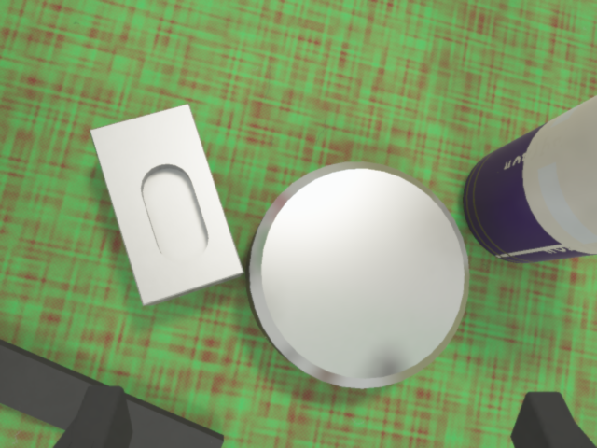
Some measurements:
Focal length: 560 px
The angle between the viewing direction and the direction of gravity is 12 deg.
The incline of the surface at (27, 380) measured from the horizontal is 0 deg.
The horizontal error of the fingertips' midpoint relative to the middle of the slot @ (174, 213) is 7 cm.
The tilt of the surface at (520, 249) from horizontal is 90 deg.
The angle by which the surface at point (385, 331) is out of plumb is 90 deg.
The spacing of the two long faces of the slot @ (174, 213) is 2 cm.
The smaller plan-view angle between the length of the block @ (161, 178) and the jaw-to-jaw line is 70 deg.
